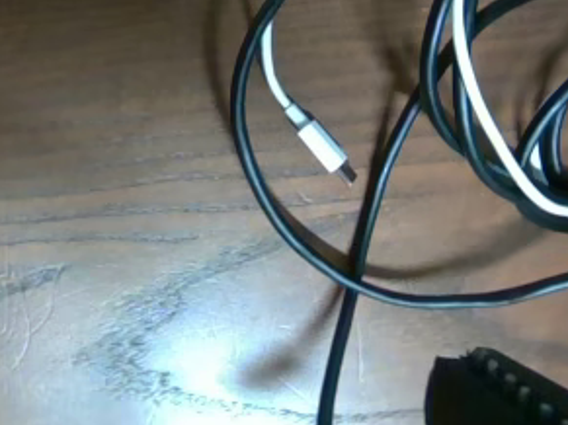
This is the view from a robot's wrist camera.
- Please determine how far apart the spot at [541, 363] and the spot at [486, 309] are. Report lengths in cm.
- ~3.0 cm
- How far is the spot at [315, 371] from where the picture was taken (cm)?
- Somewhere near 22.9 cm.
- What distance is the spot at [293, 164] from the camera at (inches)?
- Somewhere near 8.5 in.
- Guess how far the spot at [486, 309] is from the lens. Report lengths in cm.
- Approximately 24.2 cm.
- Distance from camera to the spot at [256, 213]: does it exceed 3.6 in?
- Yes
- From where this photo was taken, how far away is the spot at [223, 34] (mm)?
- I'd estimate 201 mm.
